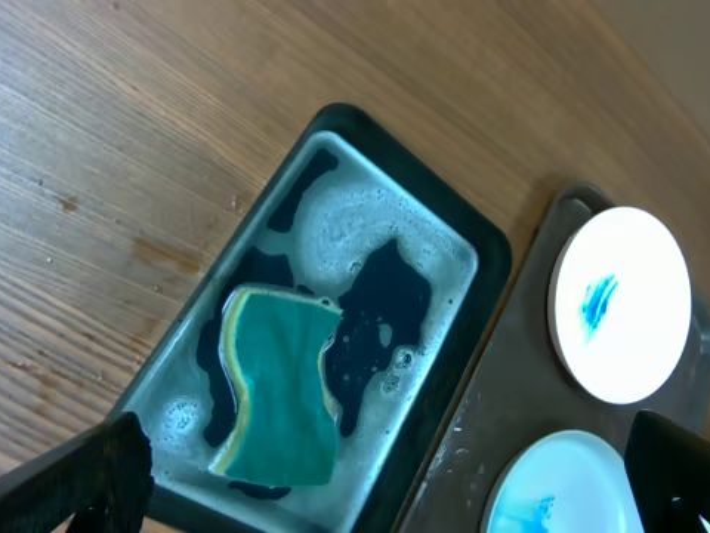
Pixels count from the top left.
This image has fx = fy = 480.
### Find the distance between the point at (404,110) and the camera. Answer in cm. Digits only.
39

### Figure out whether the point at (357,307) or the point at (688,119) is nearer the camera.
point at (357,307)

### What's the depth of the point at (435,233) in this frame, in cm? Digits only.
38

